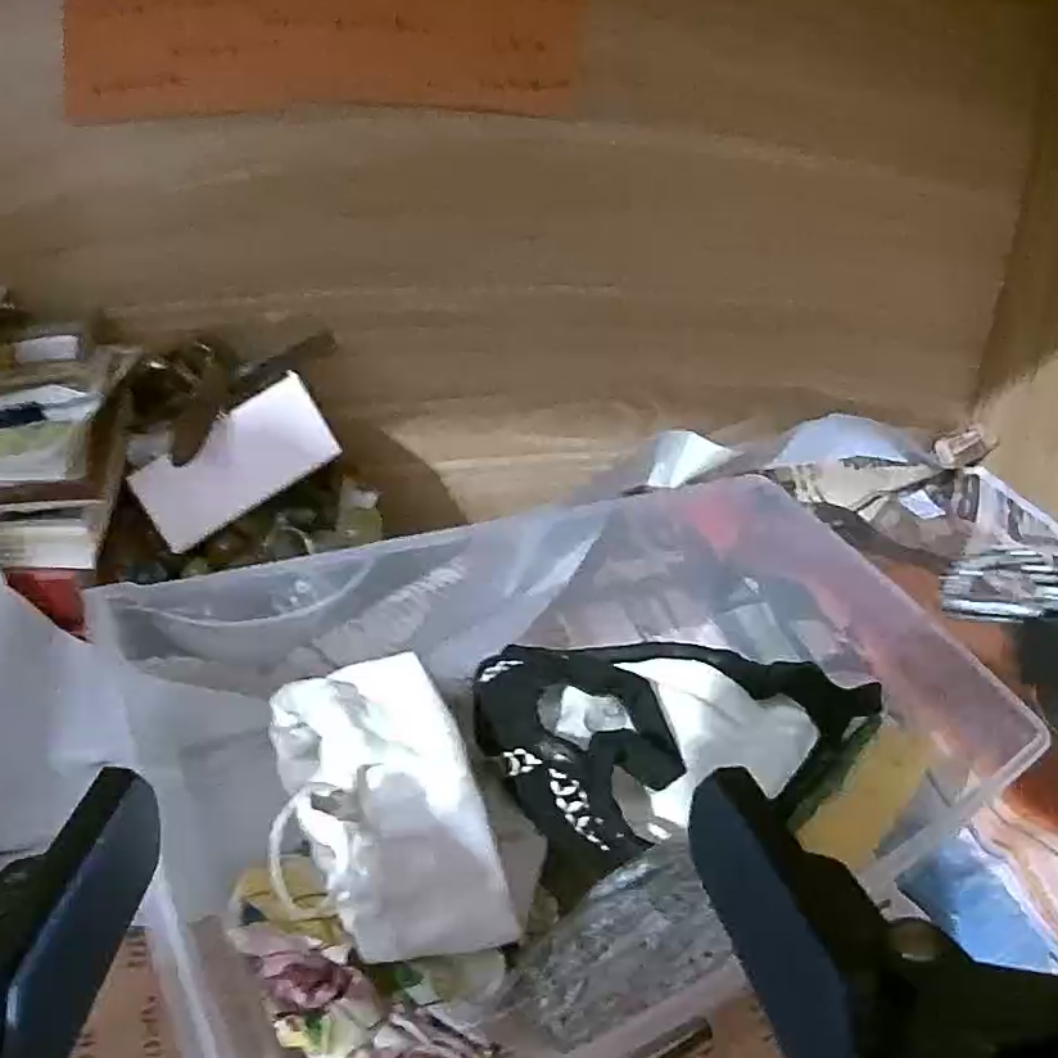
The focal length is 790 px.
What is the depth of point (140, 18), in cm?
22.7
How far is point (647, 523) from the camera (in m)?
0.346
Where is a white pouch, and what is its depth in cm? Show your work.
Position in the image: (401, 819)
Endpoints: (313, 860), (476, 773)
Size in pixels = √((476 - 313)² + (860 - 773)²) = 185 px
Real size ≈ 4.5 cm
Distance from the camera = focal length × real size / size in pixels = 790 × 4.5 / 185 = 19.2 cm
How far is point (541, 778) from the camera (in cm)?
21.1
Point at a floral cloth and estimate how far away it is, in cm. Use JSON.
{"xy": [375, 1025], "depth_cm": 16.7}
